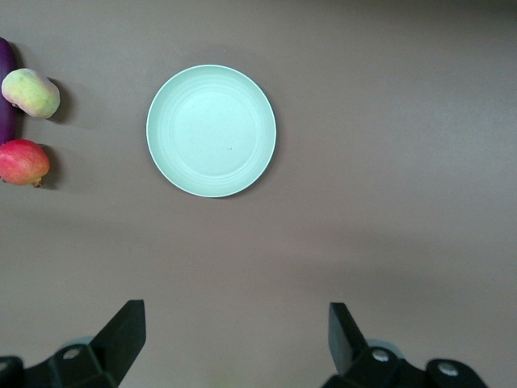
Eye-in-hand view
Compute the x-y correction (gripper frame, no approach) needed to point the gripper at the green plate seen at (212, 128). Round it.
left: 7 cm, up: 13 cm
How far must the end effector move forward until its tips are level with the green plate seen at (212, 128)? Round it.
approximately 42 cm
